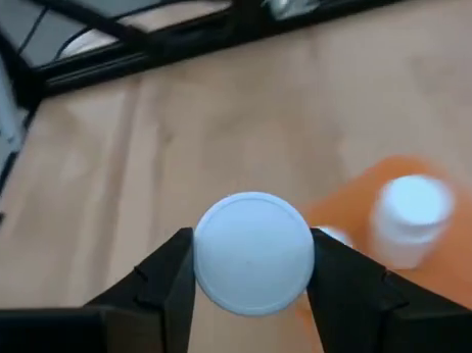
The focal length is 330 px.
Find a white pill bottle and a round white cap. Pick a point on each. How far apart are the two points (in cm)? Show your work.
White pill bottle: at (414, 205), depth ≈ 19.8 cm
Round white cap: at (252, 241), depth ≈ 9.3 cm
Offset in the image plane ≈ 11.0 cm
Depth offset = 19.8 − 9.3 = 10.5 cm
Straight-line distance = √(offset in the image plane² + depth offset²) = √(11.0² + 10.5²) = 15.2 cm
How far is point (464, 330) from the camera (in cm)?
4.2
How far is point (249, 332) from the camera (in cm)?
25.3
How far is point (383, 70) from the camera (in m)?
0.363
